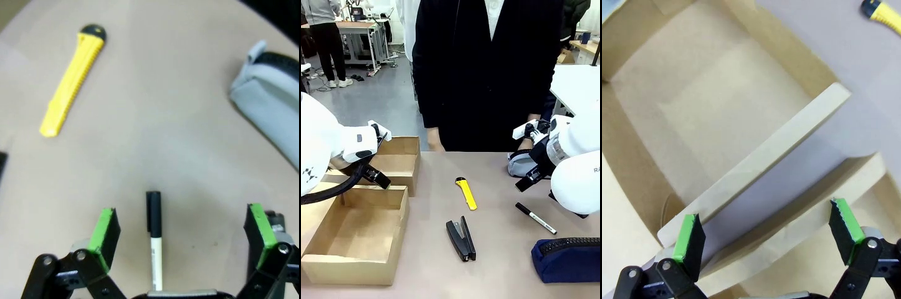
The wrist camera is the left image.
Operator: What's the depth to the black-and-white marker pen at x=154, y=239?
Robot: about 23 cm
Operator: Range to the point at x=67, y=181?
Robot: about 24 cm
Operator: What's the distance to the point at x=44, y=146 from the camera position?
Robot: about 25 cm
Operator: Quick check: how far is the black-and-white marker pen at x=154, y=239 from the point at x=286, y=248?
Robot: about 16 cm
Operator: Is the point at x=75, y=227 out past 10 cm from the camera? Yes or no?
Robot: yes
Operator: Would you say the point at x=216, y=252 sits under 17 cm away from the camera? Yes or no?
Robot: no
